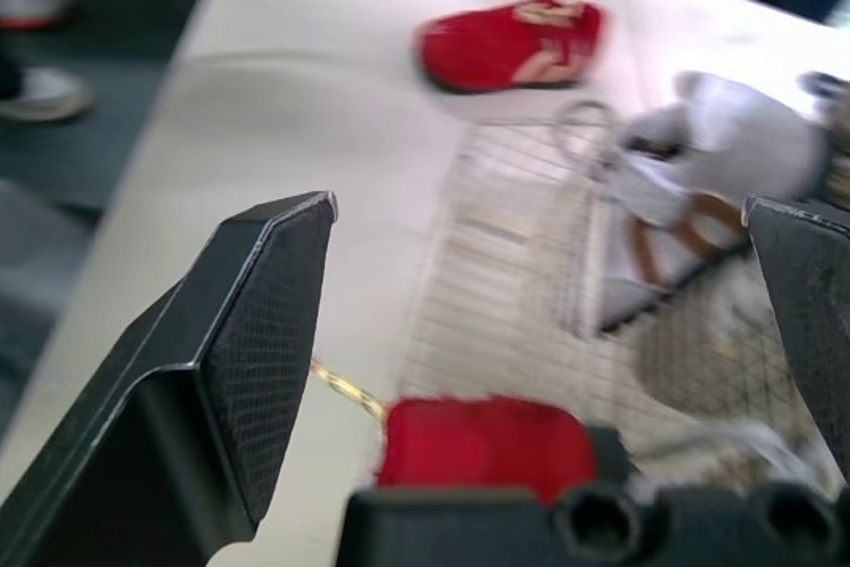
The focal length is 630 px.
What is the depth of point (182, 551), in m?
0.061
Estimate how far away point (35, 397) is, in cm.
25.9
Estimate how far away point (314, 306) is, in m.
0.093
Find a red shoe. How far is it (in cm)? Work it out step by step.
Position in the image: (535, 43)
Endpoints: (421, 49), (599, 39)
Apparent size = √((599 − 421)² + (49 − 39)²) = 178 px
True size ≈ 13.9 cm
Depth = focal length × true size / apparent size = 630 × 13.9 / 178 = 49.2 cm
